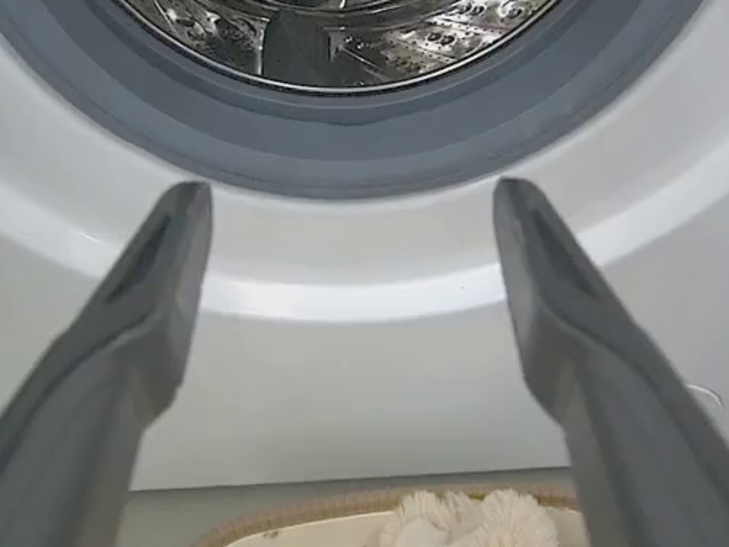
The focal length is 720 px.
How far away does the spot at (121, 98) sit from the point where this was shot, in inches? ~13 inches
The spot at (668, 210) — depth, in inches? ~15 inches
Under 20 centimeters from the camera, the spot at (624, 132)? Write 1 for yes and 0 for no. 0
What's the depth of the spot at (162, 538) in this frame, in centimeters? ~60 centimeters
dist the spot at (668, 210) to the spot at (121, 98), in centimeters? ~29 centimeters
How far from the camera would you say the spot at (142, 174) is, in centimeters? ~38 centimeters
